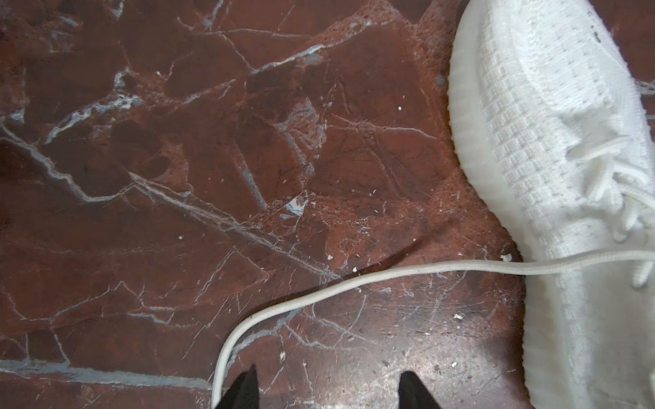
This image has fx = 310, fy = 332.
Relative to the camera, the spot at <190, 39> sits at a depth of 174 millimeters.
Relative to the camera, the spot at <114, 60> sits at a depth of 173 millimeters.
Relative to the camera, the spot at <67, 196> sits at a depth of 172 millimeters.
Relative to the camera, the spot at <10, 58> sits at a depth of 170 millimeters.
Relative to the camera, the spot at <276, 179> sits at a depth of 176 millimeters.
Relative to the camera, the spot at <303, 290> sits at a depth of 176 millimeters.
